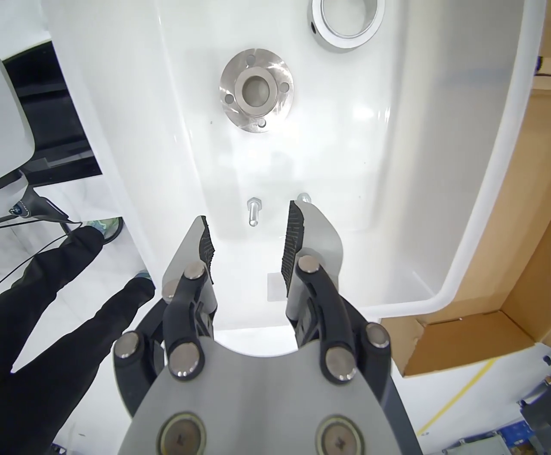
How far away from the viewer does the spot at pixel [371, 174] sit? Round it. Reply in plain English.
Looking through the camera, the spot at pixel [371, 174] is about 19 centimetres away.
How far away from the viewer does the smooth white tray at [343, 151] sit? Round it. Reply in plain English.
Looking through the camera, the smooth white tray at [343, 151] is about 18 centimetres away.
How far away from the viewer does the small shiny bolt at [253, 211] sit? Round it. Reply in plain English.
Looking through the camera, the small shiny bolt at [253, 211] is about 20 centimetres away.
How far away from the viewer does the spot at pixel [106, 422] sit? Round it. Reply in plain English.
Looking through the camera, the spot at pixel [106, 422] is about 212 centimetres away.
How far away from the viewer does the spot at pixel [103, 419] sit? Round it. Reply in plain English.
Looking through the camera, the spot at pixel [103, 419] is about 207 centimetres away.
How far away from the viewer does the spot at pixel [425, 292] sit? Round it. Reply in plain English.
Looking through the camera, the spot at pixel [425, 292] is about 14 centimetres away.
How far is the spot at pixel [447, 135] to the smooth white tray at [343, 151]? Round it. Reply in plain English.
The real-world distance between the spot at pixel [447, 135] and the smooth white tray at [343, 151] is approximately 8 centimetres.
Give me the depth of the spot at pixel [155, 14]. Round it. Reply in plain English.
The picture puts the spot at pixel [155, 14] at a depth of 14 centimetres.
